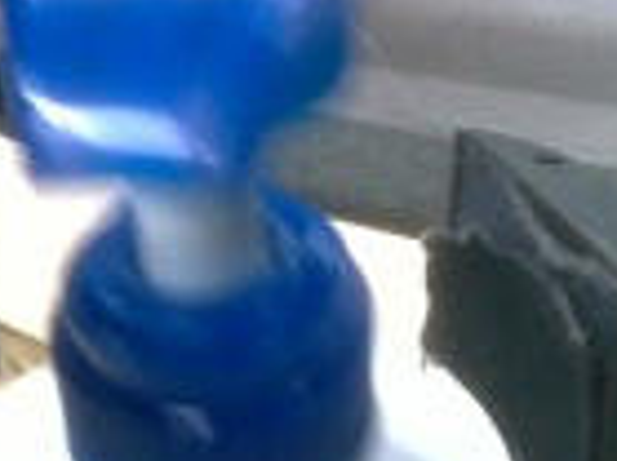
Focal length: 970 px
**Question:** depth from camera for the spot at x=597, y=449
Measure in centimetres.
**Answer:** Around 8.7 centimetres

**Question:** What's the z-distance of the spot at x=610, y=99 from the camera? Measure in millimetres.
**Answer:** Around 1762 millimetres

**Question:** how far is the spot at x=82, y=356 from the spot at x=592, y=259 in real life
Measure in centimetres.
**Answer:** Around 4.6 centimetres

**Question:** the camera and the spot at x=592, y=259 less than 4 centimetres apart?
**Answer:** No

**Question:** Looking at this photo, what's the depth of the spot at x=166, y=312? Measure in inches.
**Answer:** Around 4.3 inches

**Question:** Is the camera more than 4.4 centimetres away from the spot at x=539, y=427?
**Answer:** Yes

